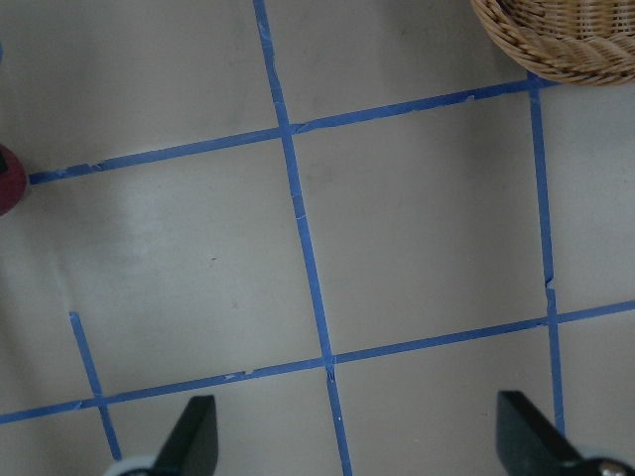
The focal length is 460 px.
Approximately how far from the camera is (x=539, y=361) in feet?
1.61

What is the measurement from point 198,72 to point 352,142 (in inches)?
6.03

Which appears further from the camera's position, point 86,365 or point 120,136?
point 86,365

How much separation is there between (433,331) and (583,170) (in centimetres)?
21.7

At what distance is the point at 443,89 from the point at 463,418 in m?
0.35

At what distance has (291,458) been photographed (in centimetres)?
50.9

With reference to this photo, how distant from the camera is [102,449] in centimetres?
50.0

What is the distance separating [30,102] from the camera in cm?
42.0

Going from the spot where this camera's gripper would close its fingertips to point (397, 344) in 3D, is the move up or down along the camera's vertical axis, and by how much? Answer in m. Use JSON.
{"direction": "down", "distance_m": 0.052}

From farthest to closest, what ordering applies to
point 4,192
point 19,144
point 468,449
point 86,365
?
1. point 468,449
2. point 86,365
3. point 19,144
4. point 4,192

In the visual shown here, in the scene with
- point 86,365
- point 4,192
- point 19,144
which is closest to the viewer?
point 4,192

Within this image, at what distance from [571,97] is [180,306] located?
428 mm

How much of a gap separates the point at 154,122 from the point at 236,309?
197 mm

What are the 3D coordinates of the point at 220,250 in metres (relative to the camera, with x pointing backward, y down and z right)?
(-0.454, 0.011, -0.096)

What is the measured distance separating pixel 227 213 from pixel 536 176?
0.987 feet

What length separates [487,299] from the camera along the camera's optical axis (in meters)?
0.47

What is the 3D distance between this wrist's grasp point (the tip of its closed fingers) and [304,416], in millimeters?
365

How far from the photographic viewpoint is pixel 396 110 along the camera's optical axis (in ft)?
1.40

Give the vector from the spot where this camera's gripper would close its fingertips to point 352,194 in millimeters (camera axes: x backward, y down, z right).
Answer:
(-284, -101, 21)

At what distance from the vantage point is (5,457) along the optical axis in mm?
500

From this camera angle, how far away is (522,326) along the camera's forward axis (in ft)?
1.58

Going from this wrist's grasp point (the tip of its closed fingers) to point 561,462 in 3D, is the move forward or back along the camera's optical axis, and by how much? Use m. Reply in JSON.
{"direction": "back", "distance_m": 0.052}

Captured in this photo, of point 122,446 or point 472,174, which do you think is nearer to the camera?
point 472,174

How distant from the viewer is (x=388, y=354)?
0.48 m

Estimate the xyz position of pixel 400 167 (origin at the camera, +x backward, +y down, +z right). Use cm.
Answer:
(-44.0, -6.9, 7.8)

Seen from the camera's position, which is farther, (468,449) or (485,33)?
(468,449)

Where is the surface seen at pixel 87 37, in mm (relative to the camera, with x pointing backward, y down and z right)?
(-408, -180, -205)
